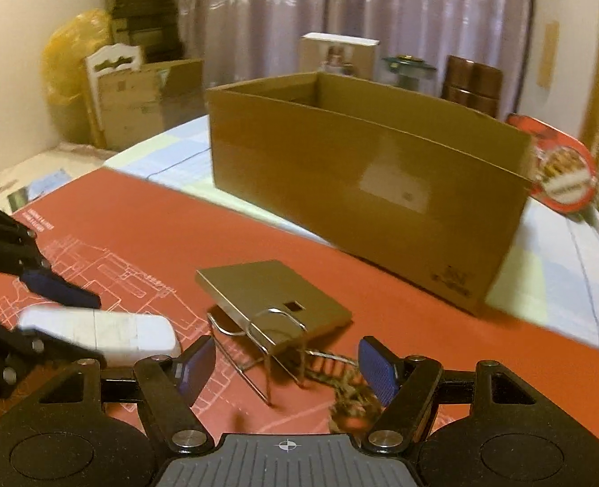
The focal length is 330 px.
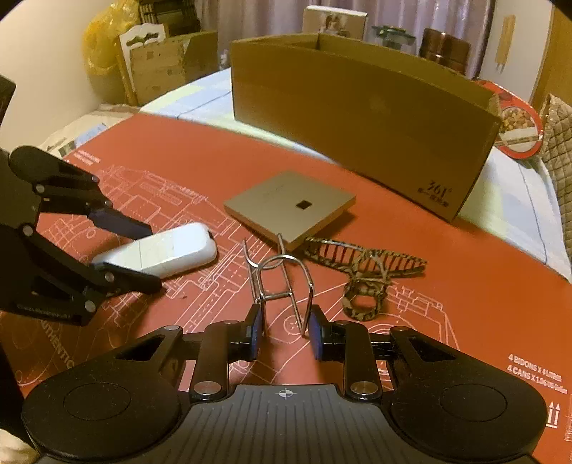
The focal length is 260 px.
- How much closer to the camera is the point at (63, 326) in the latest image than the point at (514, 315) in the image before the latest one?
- 10.2 centimetres.
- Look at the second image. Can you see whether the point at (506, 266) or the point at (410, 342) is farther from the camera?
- The point at (506, 266).
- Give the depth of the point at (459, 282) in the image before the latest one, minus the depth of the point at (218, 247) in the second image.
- 3.8 centimetres.
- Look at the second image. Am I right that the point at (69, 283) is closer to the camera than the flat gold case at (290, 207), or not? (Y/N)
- Y.
